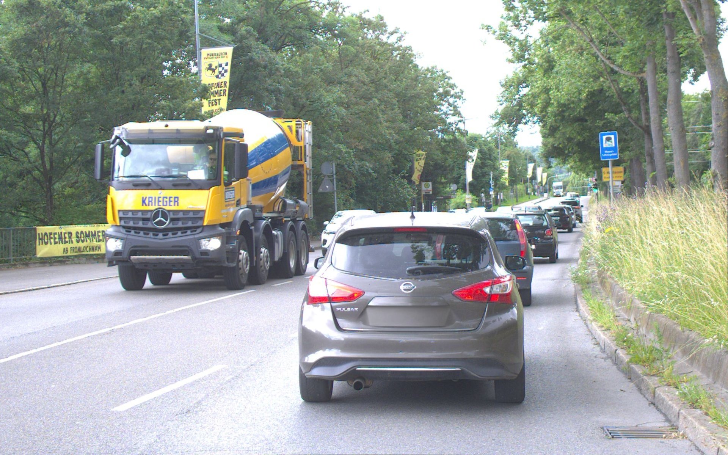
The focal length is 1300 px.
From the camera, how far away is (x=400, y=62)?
77.1 m

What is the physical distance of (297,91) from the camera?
5791 centimetres

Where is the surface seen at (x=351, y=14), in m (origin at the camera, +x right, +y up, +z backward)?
(-0.60, 12.38, -77.59)

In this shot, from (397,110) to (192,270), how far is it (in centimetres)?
5426

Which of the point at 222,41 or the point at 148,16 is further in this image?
the point at 222,41

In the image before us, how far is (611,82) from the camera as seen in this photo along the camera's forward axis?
148 feet

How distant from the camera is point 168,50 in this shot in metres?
43.4

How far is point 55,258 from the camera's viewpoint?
39415mm

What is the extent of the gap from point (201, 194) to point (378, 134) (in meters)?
45.0

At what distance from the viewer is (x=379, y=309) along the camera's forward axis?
31.2 feet

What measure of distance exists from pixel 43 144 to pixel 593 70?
20.9 meters

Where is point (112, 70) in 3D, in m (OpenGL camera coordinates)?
(-8.89, 5.40, -46.25)

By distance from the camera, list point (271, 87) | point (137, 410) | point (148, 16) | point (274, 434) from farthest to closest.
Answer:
point (271, 87) > point (148, 16) > point (137, 410) > point (274, 434)

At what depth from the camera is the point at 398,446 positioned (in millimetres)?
8580

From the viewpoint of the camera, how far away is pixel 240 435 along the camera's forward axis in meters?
9.02

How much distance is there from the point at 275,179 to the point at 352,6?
5095cm

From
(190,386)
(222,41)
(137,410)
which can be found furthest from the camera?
(222,41)

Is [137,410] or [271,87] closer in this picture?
[137,410]

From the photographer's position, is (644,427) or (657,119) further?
(657,119)

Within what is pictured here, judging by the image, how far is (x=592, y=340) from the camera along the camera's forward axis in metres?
15.3

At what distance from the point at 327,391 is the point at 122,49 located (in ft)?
121

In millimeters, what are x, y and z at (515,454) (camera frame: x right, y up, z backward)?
(986, -1471, -8295)

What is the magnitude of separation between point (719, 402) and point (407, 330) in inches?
89.0
